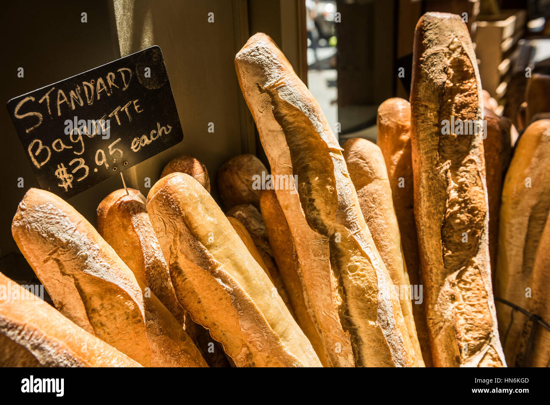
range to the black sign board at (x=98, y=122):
52.4 cm
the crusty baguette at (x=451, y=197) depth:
60.4 cm
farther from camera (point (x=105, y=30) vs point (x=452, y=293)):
point (x=452, y=293)
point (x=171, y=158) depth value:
61.7 cm
